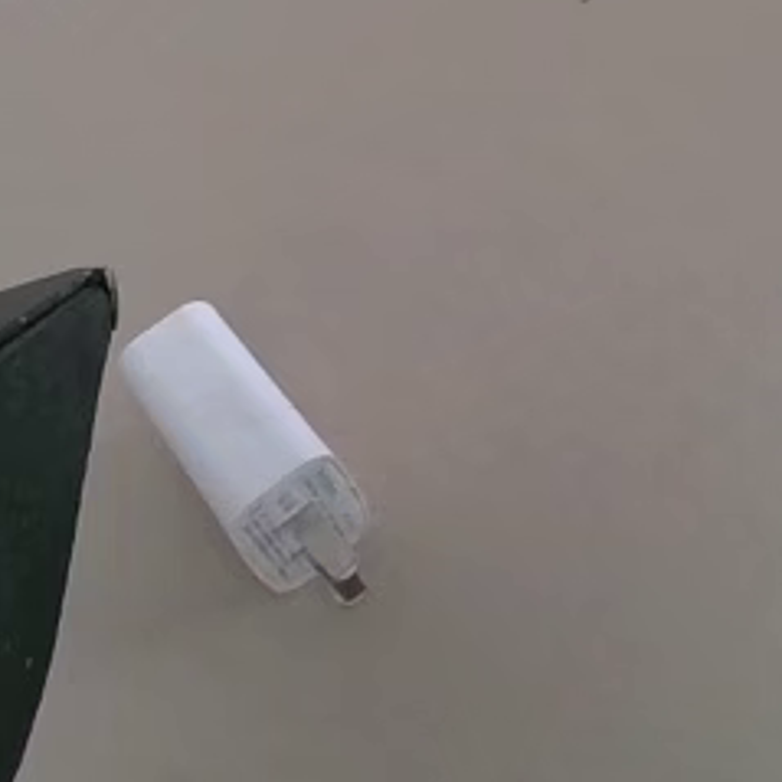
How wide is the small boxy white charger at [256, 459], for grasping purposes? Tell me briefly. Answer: Something like 0.021 m.
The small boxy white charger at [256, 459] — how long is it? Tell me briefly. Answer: 0.061 m.
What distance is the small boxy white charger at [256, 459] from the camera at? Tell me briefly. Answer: Close to 0.217 m.
